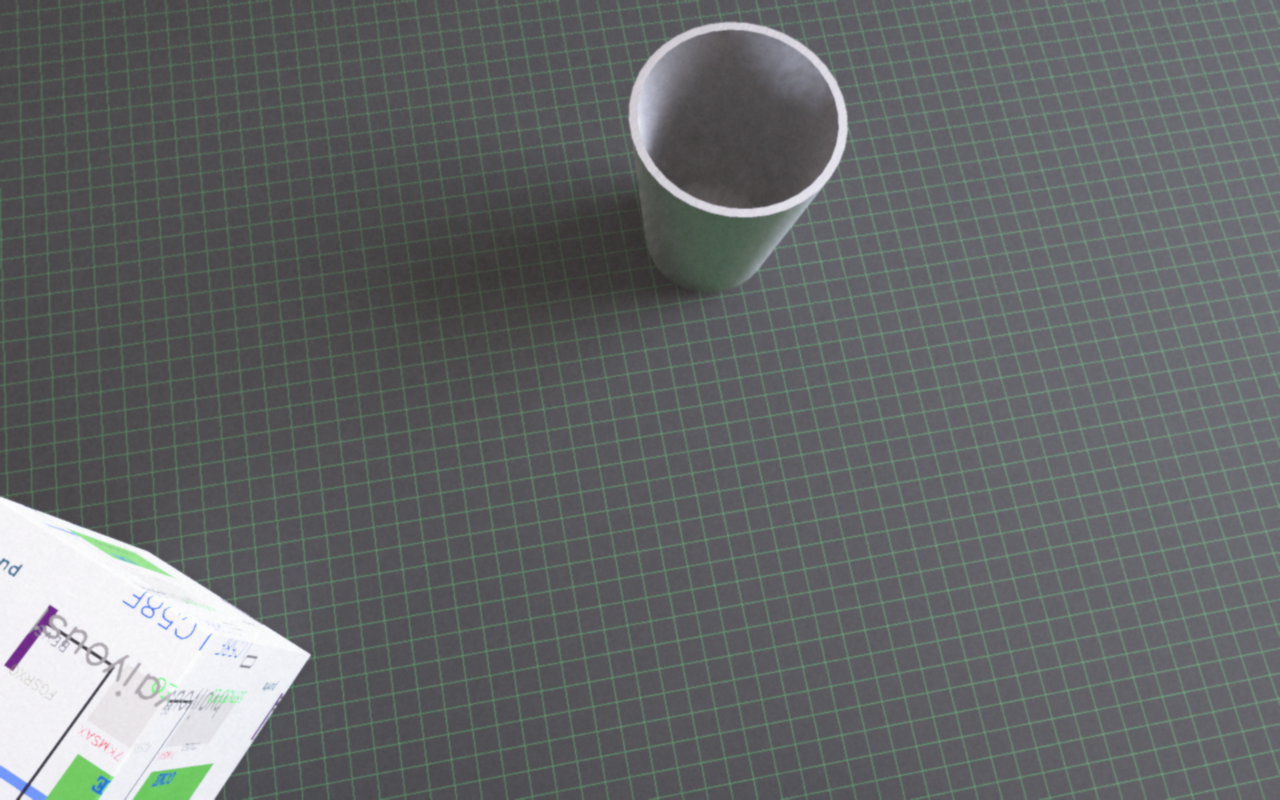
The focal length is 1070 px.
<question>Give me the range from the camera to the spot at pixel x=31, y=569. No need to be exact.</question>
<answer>30 centimetres</answer>
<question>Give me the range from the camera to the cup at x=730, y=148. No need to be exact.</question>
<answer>45 centimetres</answer>
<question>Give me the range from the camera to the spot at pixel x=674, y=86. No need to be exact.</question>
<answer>40 centimetres</answer>
